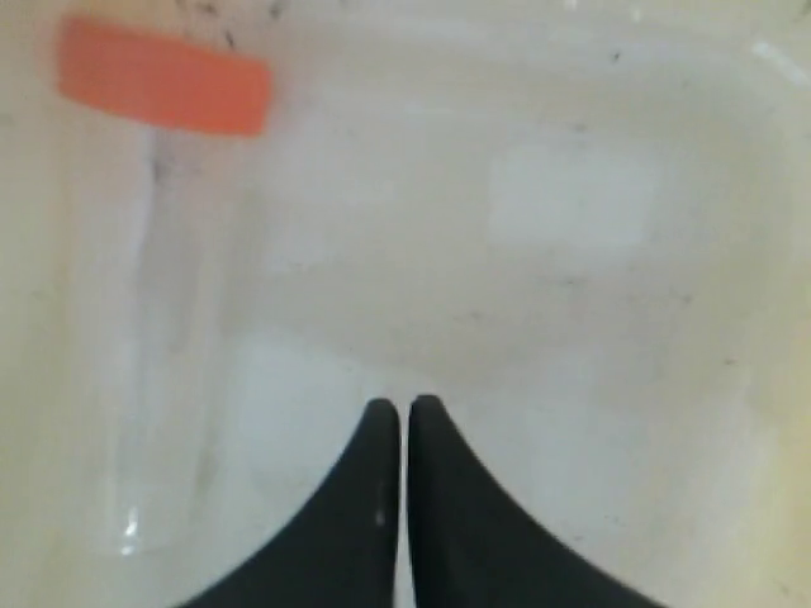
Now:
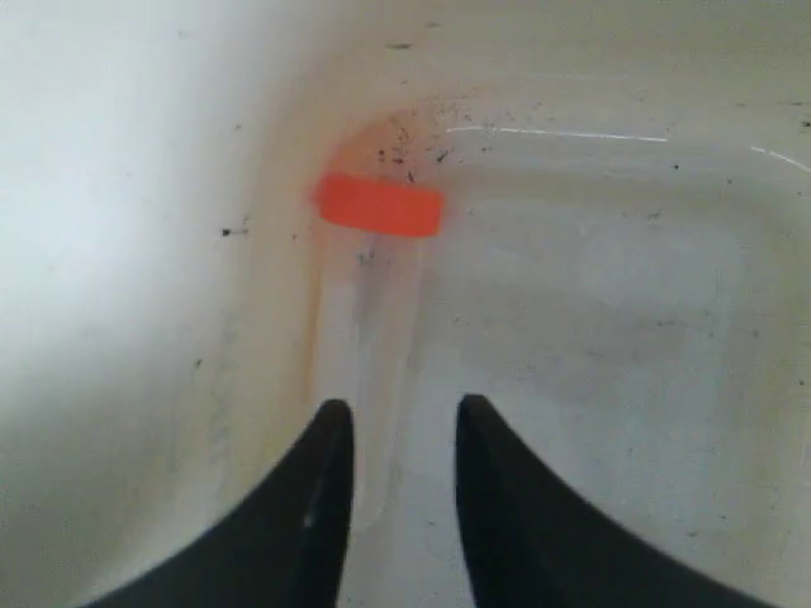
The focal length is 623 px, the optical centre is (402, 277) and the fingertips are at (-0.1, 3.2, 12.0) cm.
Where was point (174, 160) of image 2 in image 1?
out of view
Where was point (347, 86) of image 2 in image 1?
out of view
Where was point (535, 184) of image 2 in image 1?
[419, 65]
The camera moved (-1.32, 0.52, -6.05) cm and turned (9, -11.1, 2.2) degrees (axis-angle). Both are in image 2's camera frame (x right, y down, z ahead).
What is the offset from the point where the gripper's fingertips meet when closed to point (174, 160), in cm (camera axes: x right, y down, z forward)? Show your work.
Same point in image 1: out of view, so can't triangulate
Depth: about 11.3 cm
Right of the camera = (x - centre x) * depth / focal length = (174 - 402) * 11.3 / 623 = -4.1 cm
Down from the camera = (y - centre y) * depth / focal length = (160 - 277) * 11.3 / 623 = -2.1 cm
From the fingertips = (right, down, depth) - fingertips = (-4.1, -2.1, 11.3) - (-0.1, 3.2, 12.0) = (-4.0, -5.3, -0.7) cm
Would closing now pinch that exact spot? no
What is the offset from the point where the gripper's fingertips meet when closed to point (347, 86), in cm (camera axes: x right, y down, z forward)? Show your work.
Same point in image 1: out of view, so can't triangulate
Depth: about 14.4 cm
Right of the camera = (x - centre x) * depth / focal length = (347 - 402) * 14.4 / 623 = -1.3 cm
Down from the camera = (y - centre y) * depth / focal length = (86 - 277) * 14.4 / 623 = -4.4 cm
From the fingertips = (right, down, depth) - fingertips = (-1.3, -4.4, 14.4) - (-0.1, 3.2, 12.0) = (-1.2, -7.6, 2.4) cm
Would closing now pinch that exact spot? no
